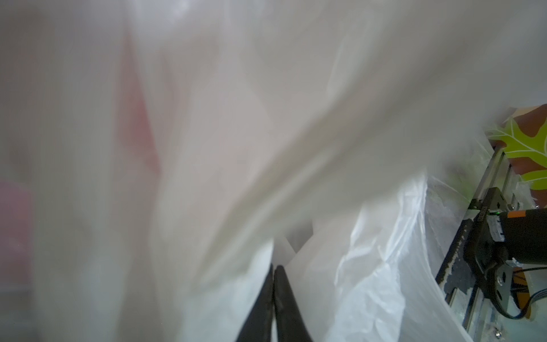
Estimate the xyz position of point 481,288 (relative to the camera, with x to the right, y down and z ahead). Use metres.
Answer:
(0.242, 0.129, 0.221)

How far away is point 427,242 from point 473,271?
0.086 metres

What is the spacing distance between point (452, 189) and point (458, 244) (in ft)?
0.246

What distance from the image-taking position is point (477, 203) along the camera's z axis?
285mm

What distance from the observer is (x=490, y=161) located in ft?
1.268

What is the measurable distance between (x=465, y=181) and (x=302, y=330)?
1.237 ft

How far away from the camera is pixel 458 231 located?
0.240 m

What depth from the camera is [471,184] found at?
0.303 m

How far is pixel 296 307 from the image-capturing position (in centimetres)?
6.9

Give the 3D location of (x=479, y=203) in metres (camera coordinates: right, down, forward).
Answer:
(0.311, 0.048, 0.286)

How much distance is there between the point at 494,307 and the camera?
22.0cm

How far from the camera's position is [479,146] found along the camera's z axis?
0.378 meters

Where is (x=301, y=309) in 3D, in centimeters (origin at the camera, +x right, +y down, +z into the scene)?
(1.5, 6.8, 10.0)

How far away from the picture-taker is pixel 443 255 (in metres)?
0.210

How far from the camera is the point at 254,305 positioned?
0.224 ft
